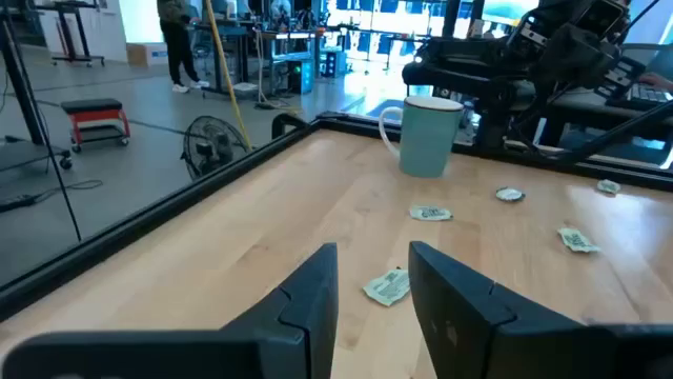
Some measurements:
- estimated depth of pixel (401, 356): 0.8 ft.
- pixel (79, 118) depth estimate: 9.1 ft.
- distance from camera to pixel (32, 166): 8.0 ft.
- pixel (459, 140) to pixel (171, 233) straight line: 1.9 ft.
